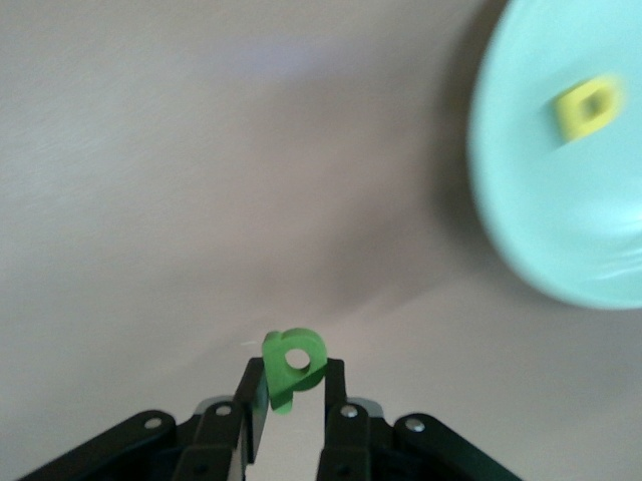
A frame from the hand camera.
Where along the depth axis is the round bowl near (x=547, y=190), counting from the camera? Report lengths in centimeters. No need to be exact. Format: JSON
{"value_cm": 19}
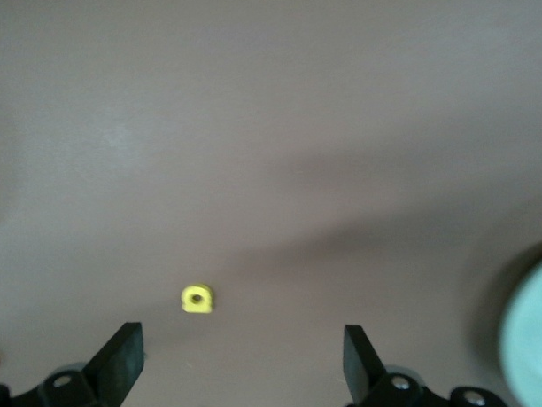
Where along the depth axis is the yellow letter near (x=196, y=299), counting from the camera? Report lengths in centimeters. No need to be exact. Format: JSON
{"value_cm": 31}
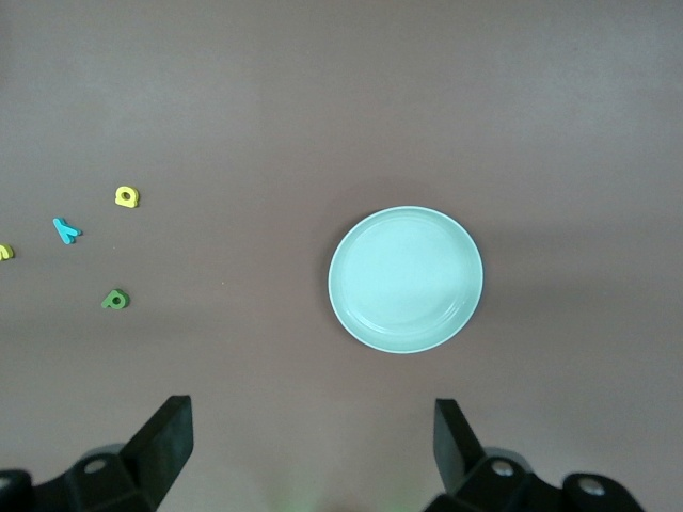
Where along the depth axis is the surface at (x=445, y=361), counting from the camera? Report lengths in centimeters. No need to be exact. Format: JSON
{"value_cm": 58}
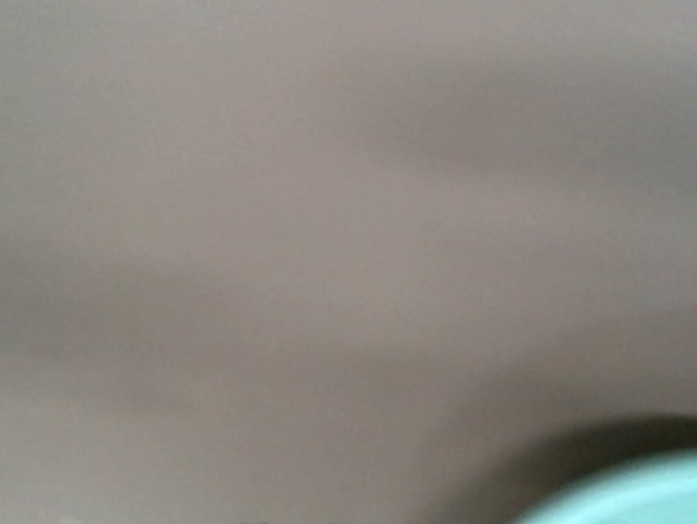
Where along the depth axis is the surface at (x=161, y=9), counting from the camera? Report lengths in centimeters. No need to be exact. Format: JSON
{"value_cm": 24}
